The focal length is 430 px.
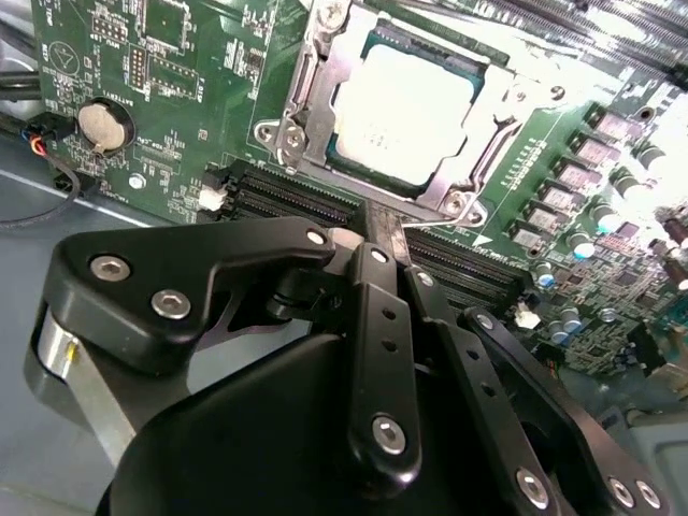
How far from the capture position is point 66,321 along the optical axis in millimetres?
71

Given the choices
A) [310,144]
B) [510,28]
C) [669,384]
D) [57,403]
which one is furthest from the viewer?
[669,384]

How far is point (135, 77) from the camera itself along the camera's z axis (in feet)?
0.555

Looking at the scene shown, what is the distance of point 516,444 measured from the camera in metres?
0.075

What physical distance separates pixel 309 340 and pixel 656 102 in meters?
0.147

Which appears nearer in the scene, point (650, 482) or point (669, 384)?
point (650, 482)

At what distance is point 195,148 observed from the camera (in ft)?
0.603

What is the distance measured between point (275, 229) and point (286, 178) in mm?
79

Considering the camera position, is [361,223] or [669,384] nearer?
[361,223]

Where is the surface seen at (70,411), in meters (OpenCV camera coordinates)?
(-0.052, 0.030, 0.080)

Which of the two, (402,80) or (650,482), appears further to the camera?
(402,80)

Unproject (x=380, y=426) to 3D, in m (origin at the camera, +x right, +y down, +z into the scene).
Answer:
(0.006, 0.026, 0.065)

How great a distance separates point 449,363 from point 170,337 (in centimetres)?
5.7

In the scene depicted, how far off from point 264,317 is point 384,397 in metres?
0.049

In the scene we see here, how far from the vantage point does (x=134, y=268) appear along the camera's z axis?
0.250ft

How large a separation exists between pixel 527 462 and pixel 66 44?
20.6 centimetres

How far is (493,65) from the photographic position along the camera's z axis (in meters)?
0.142

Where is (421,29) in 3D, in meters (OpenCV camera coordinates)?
(0.026, -0.075, 0.140)

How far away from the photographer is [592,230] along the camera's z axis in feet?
0.583

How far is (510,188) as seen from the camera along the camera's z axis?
0.172 meters

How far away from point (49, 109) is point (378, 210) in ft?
0.495

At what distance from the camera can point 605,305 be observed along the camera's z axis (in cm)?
20.0

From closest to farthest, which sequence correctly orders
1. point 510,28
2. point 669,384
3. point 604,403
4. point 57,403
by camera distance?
point 57,403 → point 510,28 → point 669,384 → point 604,403
